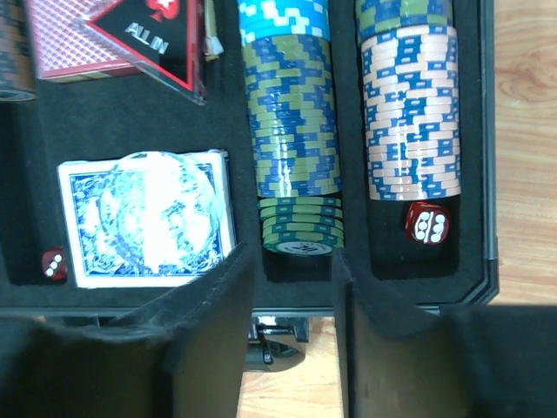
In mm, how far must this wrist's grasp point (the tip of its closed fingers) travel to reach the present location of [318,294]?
42

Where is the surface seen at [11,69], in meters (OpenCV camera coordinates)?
(-0.132, -0.070, 0.195)

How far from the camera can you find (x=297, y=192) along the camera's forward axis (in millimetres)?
158

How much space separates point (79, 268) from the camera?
0.672ft

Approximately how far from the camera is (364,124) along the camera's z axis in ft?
0.540

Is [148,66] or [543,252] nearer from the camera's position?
[148,66]

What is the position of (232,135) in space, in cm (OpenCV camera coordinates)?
(-2.1, -3.5, 17.8)

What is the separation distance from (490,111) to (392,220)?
0.065 metres

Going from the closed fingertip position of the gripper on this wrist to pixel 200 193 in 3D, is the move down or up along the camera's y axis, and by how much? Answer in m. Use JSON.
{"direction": "up", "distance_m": 0.024}

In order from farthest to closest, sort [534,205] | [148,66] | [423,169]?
[534,205], [148,66], [423,169]

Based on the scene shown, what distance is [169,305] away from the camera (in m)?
0.087

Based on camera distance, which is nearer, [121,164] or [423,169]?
[423,169]

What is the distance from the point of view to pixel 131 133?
0.628ft

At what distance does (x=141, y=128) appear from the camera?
19.0 centimetres

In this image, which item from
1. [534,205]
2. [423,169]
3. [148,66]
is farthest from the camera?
[534,205]

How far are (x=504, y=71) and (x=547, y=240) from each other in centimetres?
9.7

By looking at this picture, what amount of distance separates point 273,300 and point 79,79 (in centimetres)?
14.6

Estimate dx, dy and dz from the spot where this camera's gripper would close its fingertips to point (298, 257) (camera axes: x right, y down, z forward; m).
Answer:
(0.005, 0.008, 0.045)

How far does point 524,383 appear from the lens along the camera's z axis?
0.029 m

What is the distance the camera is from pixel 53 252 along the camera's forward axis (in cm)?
22.2

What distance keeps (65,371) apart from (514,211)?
0.222 m

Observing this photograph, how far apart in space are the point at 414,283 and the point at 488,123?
0.078m

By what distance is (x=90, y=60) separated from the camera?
0.597 ft

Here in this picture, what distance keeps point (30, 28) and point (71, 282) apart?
5.15 inches

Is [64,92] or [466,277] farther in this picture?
[64,92]

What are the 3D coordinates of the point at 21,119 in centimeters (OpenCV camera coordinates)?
(-15.1, -5.3, 23.0)

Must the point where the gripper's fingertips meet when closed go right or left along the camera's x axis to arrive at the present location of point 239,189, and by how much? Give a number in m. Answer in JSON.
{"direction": "left", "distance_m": 0.024}
